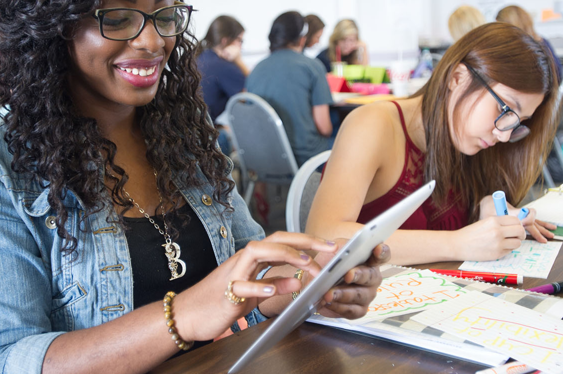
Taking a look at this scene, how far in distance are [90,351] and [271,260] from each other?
0.85ft

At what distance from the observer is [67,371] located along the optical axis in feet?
2.69

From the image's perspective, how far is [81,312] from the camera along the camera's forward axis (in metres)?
0.98

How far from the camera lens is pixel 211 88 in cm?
404

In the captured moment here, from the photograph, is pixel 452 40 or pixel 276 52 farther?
pixel 452 40

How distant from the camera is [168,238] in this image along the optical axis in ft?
3.52

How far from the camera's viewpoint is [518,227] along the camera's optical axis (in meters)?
1.22

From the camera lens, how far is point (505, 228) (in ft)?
3.98

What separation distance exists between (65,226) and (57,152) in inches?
4.4

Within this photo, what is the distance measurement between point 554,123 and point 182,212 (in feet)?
3.02

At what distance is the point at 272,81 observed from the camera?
11.7 ft

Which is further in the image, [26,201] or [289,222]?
[289,222]

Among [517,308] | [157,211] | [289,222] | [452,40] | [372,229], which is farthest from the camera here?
[452,40]

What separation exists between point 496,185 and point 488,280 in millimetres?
524

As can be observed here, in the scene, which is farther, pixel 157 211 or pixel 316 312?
pixel 157 211

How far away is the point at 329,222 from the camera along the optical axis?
4.42ft

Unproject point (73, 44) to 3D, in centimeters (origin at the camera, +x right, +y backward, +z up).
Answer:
(-31, -97, 21)

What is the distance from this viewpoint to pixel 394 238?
127 cm

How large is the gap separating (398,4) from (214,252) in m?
6.73

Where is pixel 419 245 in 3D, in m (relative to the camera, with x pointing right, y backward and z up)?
(0.26, -1.25, -0.11)

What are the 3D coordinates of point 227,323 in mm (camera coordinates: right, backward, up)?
(-66, -807, -167)

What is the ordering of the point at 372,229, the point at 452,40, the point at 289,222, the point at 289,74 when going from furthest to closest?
the point at 452,40
the point at 289,74
the point at 289,222
the point at 372,229

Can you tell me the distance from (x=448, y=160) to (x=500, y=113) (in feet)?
0.55
